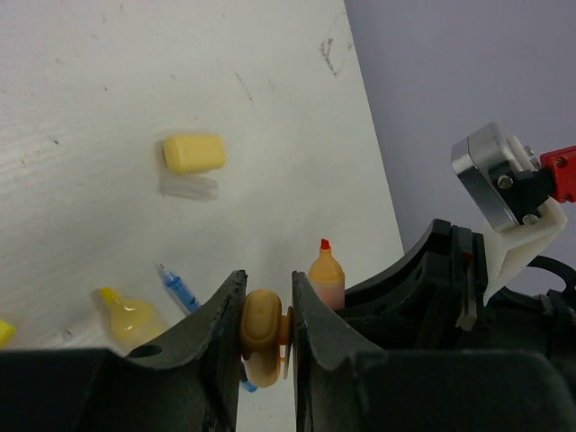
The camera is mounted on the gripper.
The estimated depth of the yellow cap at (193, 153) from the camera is 22.0 cm.
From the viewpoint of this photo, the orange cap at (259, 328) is 11.4 cm away.
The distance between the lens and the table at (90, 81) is 18.5 cm.
